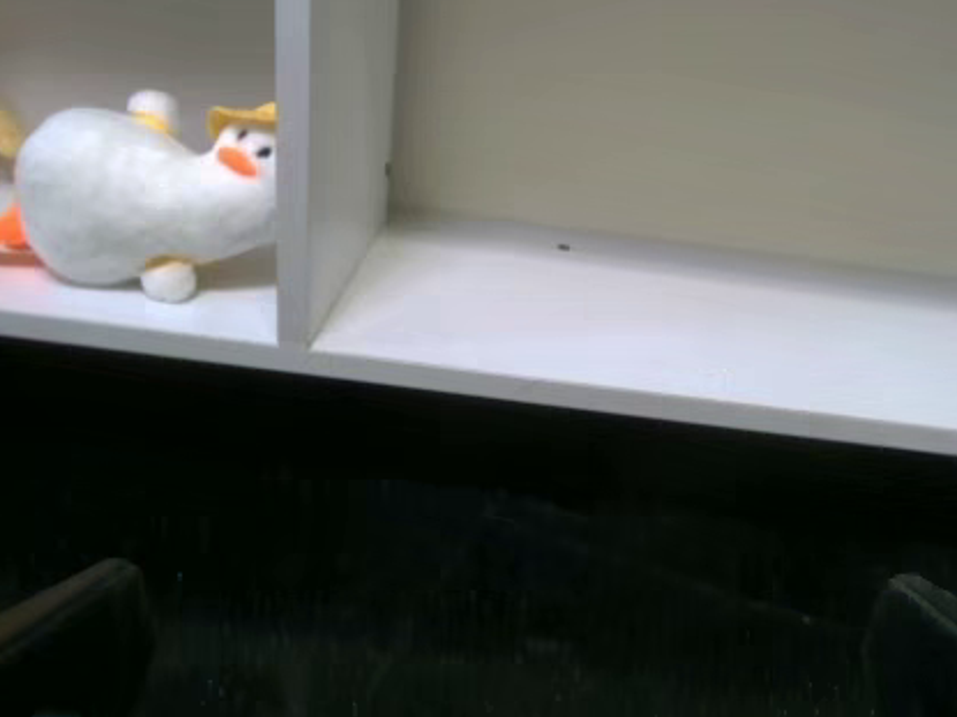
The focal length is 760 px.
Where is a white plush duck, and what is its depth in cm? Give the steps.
Position in the image: (137, 210)
Edges: (77, 282), (95, 110)
Apparent size = sqrt((95 - 77)**2 + (282 - 110)**2) = 173 px
Actual size ~ 7.6 cm
Depth = focal length * actual size / apparent size = 760 * 7.6 / 173 = 33.4 cm
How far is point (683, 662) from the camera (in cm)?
30.7
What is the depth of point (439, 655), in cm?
29.8
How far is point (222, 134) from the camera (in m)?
0.335
